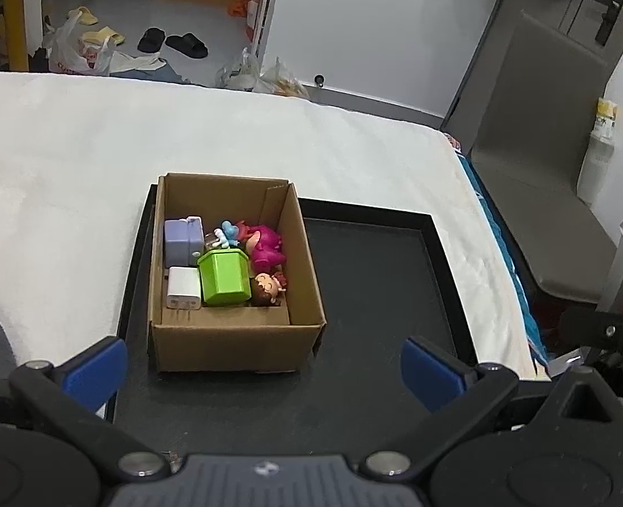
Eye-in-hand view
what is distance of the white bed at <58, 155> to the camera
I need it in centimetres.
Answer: around 56.1 centimetres
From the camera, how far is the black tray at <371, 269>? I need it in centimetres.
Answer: around 56.0 centimetres
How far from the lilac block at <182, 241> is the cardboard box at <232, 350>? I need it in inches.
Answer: around 5.7 inches
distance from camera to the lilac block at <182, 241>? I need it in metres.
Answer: around 0.440 metres
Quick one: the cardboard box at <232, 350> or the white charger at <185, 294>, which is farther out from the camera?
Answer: the white charger
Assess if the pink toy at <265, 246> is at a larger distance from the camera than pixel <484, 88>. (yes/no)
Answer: no
